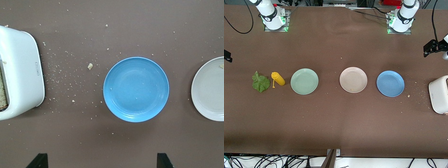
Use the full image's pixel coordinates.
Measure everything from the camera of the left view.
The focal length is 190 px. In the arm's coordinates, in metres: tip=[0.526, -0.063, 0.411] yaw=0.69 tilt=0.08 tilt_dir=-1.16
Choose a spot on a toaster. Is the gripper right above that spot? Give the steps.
Toaster: at (17, 73)
Spot straight below the gripper: (114, 86)
Offset right in the image ~ -0.221 m
Offset up in the image ~ 0.054 m
Image right, in the arm's axes = (cos(yaw), sin(yaw)) = (cos(0.69), sin(0.69)) = (0.771, 0.637)
Image up, in the arm's axes = (-sin(yaw), cos(yaw)) = (-0.637, 0.771)
Move = offset right * image right + offset up * image up = -0.221 * (0.771, 0.637) + 0.054 * (-0.637, 0.771) = (-0.205, -0.099) m
Goal = tip + move = (0.526, -0.063) + (-0.205, -0.099) = (0.321, -0.162) m
Length of the move = sqrt((-0.205)**2 + (-0.099)**2) = 0.228 m
Lined up (within 0.02 m)? 0.228 >= 0.02, so no
